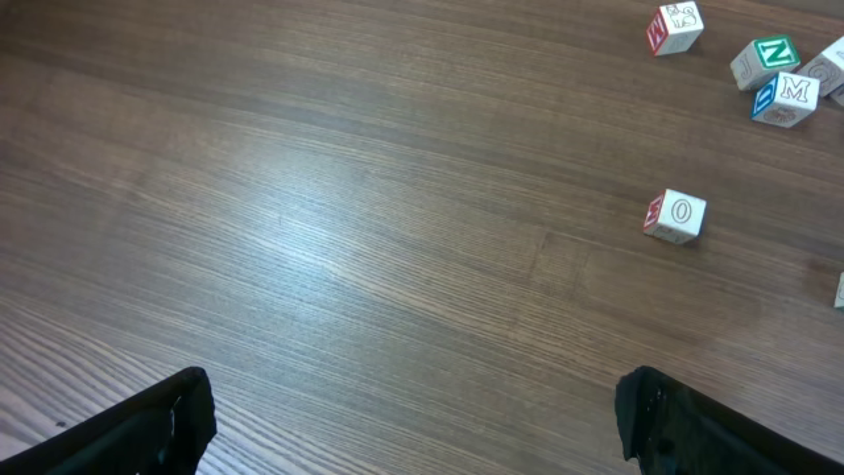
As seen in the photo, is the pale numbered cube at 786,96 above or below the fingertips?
above
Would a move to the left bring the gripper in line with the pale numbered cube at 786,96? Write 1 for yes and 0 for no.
0
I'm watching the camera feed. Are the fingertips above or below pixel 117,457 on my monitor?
above
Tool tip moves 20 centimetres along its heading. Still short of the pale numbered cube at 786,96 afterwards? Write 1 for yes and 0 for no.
1
